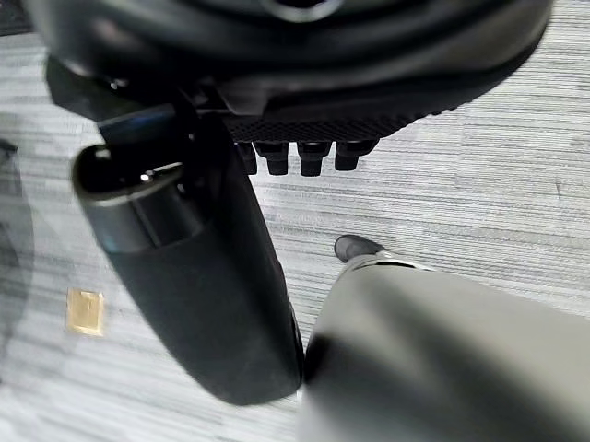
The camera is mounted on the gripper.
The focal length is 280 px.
Between the spot at pixel (526, 174) and the spot at pixel (548, 358), which is further from where the shot was taken?
The spot at pixel (526, 174).
How far away does the spot at pixel (484, 206) sit from the point where this was shot? (in m)
Roughly 0.544 meters.
nearer the camera? the spot at pixel (514, 165) or the spot at pixel (460, 89)
The spot at pixel (460, 89).
I'd like the distance from the camera to the spot at pixel (314, 280). (in m)
Roughly 0.623 meters.
How far away from the viewer does the spot at pixel (488, 218) sit? (in m)
Roughly 0.543 meters.
What is the direct line distance between the spot at pixel (488, 218) and the spot at pixel (484, 206)? (in m)
Roughly 0.024 meters.
Measure the straight-line distance from the spot at pixel (314, 280) to the spot at pixel (514, 165). (in m)
Roughly 0.453 meters.
